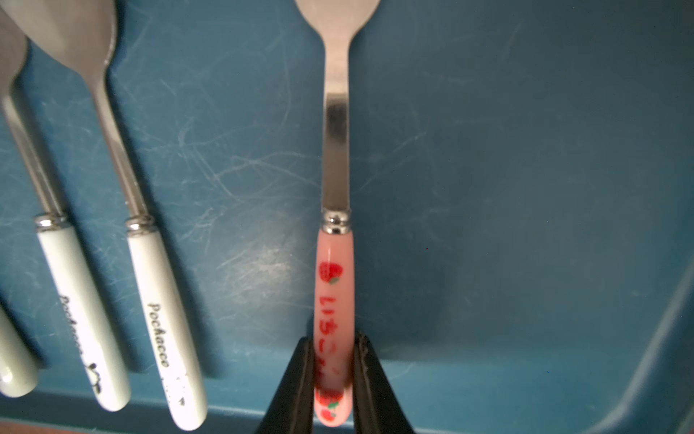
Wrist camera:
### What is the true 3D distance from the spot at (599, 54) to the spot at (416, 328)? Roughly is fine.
About 9 centimetres, straight-line.

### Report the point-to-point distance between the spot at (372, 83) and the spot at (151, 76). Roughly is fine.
Somewhere around 7 centimetres.

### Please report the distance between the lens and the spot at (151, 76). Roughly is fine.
Close to 7 centimetres.

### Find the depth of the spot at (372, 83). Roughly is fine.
Depth: 7 centimetres.

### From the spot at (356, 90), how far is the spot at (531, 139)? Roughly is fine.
Straight line: 5 centimetres.

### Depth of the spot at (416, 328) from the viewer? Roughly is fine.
Depth: 9 centimetres.

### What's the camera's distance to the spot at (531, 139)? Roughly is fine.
I'd say 7 centimetres.

